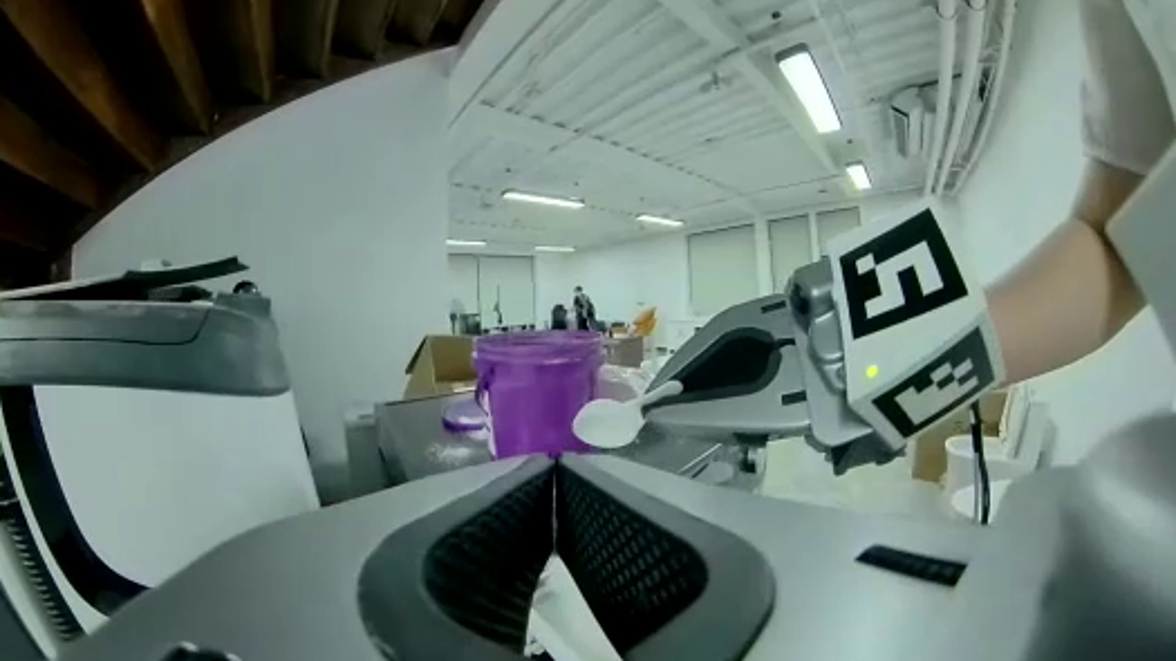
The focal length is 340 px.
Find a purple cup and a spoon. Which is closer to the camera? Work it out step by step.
Purple cup: at (536, 379), depth ~ 34.7 cm
Spoon: at (605, 424), depth ~ 21.6 cm
Comparison: 21.6 < 34.7
Closer to the camera: spoon
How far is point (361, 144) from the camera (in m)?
1.43
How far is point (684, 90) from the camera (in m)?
2.26
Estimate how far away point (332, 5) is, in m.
0.85
